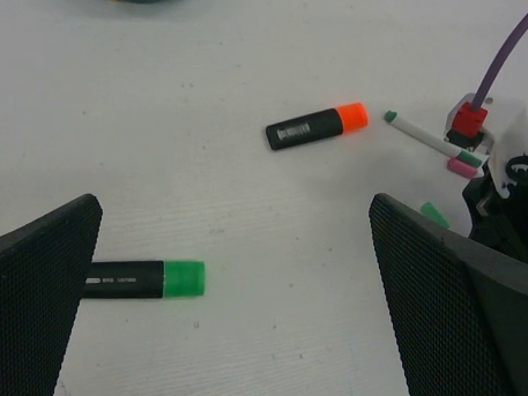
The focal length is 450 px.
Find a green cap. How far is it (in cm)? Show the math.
Pixel: (184, 276)
Edges: (164, 279), (205, 279)
Apparent size = 205 - 164 = 41 px
Real size ≈ 3.1 cm
Distance from the camera = focal length * real size / apparent size = 450 * 3.1 / 41 = 34.0 cm
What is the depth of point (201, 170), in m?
0.385
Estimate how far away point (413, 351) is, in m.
0.112
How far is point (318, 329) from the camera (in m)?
0.379
